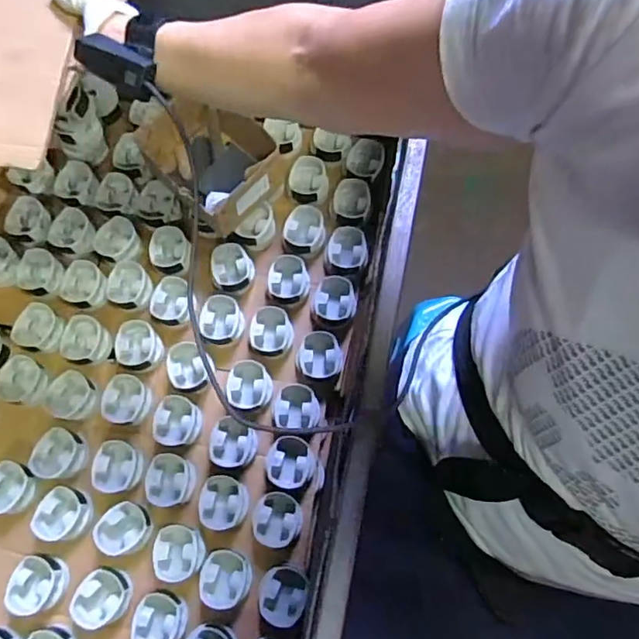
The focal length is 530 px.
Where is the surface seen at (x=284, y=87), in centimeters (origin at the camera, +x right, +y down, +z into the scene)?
(-2.8, -18.0, 42.3)

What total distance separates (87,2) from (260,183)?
37.3 cm

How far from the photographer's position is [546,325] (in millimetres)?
281

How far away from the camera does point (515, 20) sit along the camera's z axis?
0.222 metres

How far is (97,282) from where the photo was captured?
881 mm

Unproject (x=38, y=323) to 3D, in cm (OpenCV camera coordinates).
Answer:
(-46.9, 0.7, 85.4)

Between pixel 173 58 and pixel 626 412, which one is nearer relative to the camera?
pixel 626 412

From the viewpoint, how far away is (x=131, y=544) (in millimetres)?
740

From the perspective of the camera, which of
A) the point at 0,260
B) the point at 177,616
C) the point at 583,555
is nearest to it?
the point at 583,555

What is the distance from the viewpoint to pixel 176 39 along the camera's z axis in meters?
0.465

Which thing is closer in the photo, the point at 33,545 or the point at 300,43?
the point at 300,43

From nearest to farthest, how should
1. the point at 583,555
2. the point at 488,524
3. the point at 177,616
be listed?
the point at 583,555 → the point at 488,524 → the point at 177,616

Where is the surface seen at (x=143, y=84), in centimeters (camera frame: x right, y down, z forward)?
(-15.1, -20.0, 45.5)

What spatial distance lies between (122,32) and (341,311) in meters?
0.501

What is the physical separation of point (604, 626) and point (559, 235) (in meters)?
0.397

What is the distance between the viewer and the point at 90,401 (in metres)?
0.816

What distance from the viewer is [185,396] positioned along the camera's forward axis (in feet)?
2.676

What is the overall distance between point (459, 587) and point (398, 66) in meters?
0.415

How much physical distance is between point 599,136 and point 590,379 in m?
0.113

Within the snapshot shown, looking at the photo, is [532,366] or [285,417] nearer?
[532,366]

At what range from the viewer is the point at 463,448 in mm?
432

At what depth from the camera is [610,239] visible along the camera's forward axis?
23.1 cm

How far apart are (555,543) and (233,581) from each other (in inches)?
19.02
